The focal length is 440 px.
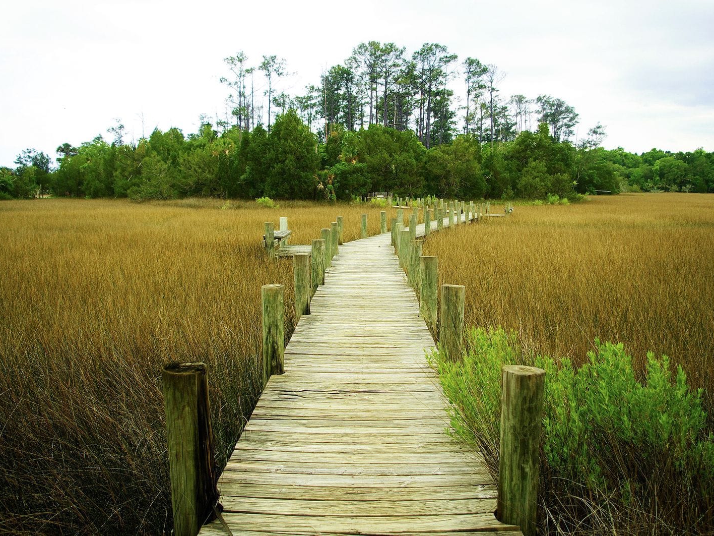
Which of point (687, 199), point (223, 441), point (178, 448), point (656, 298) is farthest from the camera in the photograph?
point (687, 199)

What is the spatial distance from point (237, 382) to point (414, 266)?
3686 millimetres

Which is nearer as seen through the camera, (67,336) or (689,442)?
(689,442)

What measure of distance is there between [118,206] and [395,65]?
32429 mm

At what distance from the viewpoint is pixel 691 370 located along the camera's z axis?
363 cm

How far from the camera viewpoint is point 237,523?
2173mm

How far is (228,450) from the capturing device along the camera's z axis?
3.14 metres

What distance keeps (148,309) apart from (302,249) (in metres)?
5.03

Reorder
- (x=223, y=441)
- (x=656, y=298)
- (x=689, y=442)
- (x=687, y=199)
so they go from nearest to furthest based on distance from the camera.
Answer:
1. (x=689, y=442)
2. (x=223, y=441)
3. (x=656, y=298)
4. (x=687, y=199)

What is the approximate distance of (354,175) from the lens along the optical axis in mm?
32357

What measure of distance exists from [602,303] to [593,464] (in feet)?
14.0

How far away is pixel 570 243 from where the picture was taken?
12.2m

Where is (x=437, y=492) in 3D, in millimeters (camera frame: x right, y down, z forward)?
(443, 1230, 2390)

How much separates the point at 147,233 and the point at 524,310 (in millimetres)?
12740

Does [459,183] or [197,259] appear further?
[459,183]

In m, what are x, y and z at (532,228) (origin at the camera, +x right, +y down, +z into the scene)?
(7.01, -1.57, 17.24)

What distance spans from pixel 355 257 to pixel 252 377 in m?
6.25

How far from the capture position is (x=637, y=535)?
1957mm

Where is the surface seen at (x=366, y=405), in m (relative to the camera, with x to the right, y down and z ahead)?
(0.08, 1.07, 3.40)

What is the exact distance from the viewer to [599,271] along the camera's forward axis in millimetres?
8132

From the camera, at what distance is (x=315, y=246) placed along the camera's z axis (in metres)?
6.81

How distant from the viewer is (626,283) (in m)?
7.05

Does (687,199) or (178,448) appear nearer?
(178,448)
